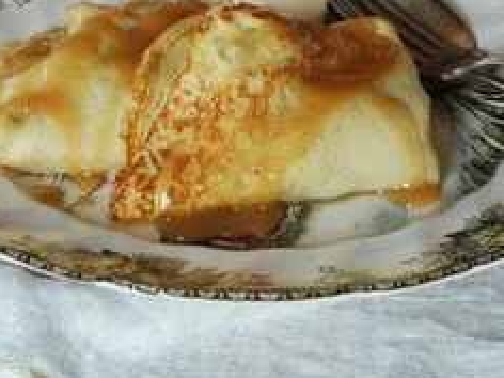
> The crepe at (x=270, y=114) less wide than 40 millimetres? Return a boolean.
false
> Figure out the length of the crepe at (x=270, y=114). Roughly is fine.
around 95 millimetres
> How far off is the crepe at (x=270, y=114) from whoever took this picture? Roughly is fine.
around 988 millimetres
